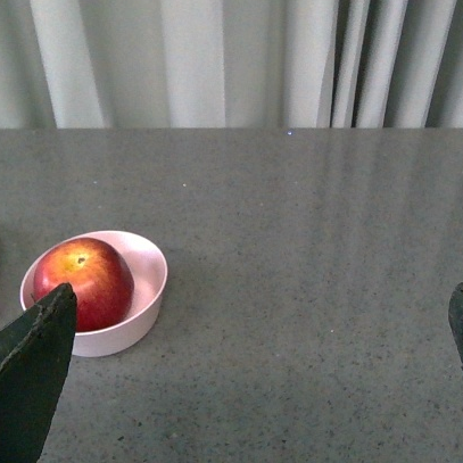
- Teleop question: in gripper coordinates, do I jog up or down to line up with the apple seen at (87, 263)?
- Down.
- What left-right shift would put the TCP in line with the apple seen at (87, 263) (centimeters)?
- 11.7 centimeters left.
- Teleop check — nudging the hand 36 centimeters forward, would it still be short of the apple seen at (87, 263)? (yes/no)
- No.
